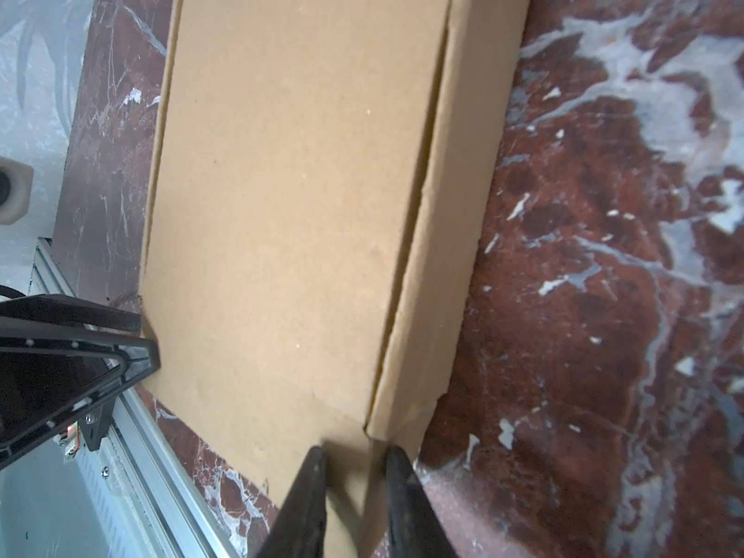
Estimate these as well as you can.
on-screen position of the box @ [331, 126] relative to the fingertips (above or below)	above
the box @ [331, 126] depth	9.3 centimeters
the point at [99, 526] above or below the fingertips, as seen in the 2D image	below
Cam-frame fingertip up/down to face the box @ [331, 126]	up
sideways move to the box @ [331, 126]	left by 0.5 centimeters
